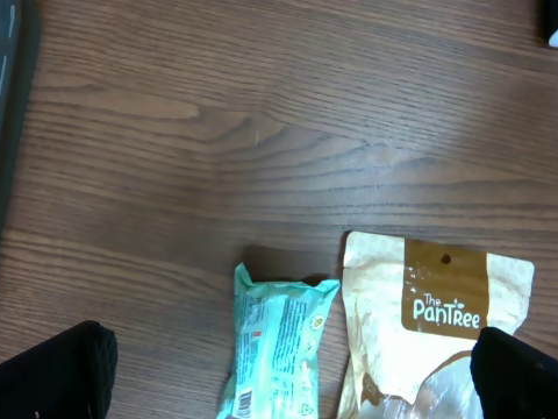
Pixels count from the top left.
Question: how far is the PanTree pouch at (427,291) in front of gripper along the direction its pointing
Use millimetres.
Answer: roughly 150 millimetres

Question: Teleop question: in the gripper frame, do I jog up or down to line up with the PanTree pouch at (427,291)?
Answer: down

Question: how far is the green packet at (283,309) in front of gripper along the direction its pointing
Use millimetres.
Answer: roughly 139 millimetres

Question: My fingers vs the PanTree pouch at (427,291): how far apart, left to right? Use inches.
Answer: 3.9 inches right

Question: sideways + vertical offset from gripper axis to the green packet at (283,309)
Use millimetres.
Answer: 5 millimetres left, 108 millimetres down

